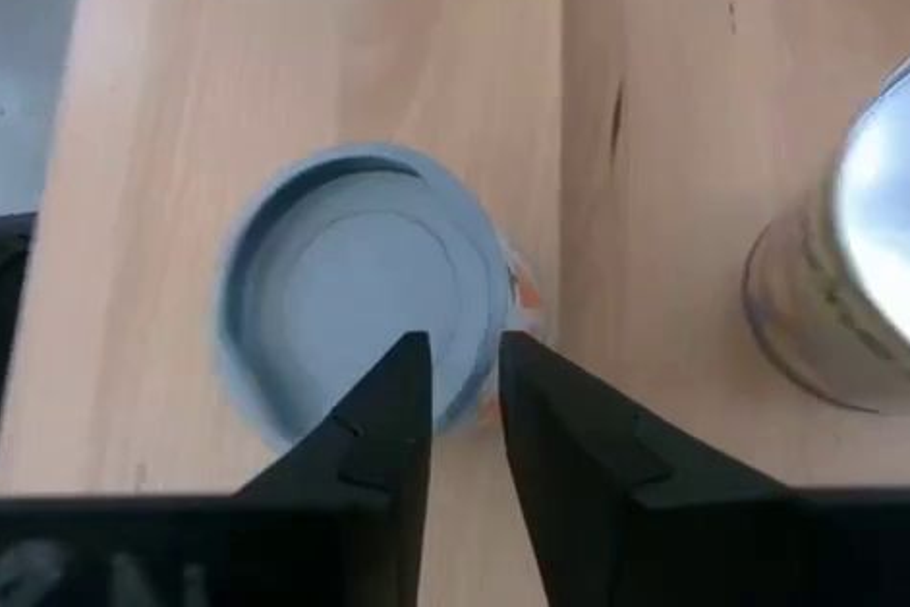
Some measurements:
Compared with the grey-topped can at pixel x=369, y=258, which side edge of the frame is the silver-top can at pixel x=889, y=269 farther from, right or left?
=> left
If the picture were mirrored vertically, on which side of the silver-top can at pixel x=889, y=269 would the grey-topped can at pixel x=369, y=258 show up, left or right?
=> left
